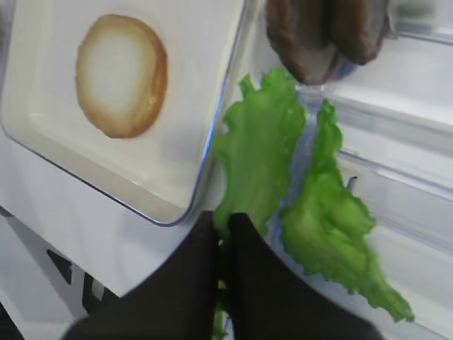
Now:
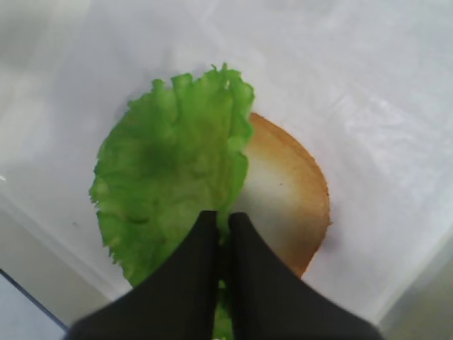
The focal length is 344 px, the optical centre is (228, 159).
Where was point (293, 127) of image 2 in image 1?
[155, 20]
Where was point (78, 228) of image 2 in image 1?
[75, 127]
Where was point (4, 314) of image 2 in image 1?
[51, 197]
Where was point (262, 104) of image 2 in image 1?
[139, 15]
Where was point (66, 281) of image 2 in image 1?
[72, 157]
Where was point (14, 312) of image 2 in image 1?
[56, 193]
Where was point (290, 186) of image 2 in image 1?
[144, 43]
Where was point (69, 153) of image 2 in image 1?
[65, 86]
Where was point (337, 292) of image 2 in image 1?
[195, 103]
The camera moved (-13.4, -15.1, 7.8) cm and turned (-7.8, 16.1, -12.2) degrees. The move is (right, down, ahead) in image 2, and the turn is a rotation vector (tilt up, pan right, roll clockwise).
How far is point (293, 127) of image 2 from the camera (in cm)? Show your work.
Match in image 1: (155, 20)
Lens distortion: small
Without the rotation = (155, 20) rotated by (7.8, -16.1, 12.2) degrees = (79, -82)
Shift in x = 79 - 293 = -214 px
Pixels from centre = 79 - 228 = -149 px
Depth = (focal length · move right - pixels from centre · move ahead) / shift = (344 · (-13.4) - (-149) · 7.8) / (-214) = (-4609.6 - (-1162.2)) / (-214) = -3447.4 / (-214) = 16.1 cm
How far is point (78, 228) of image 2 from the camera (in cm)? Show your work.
Match in image 1: (75, 127)
Lens distortion: small
Without the rotation = (75, 127) rotated by (7.8, -16.1, 12.2) degrees = (-49, 17)
Shift in y = 17 - 228 = -211 px
Pixels from centre = 17 - 159 = -142 px
Depth = (focal length · move down - pixels from centre · move ahead) / shift = (344 · (-15.1) - (-142) · 7.8) / (-211) = (-5194.4 - (-1107.6)) / (-211) = -4086.8 / (-211) = 19.4 cm
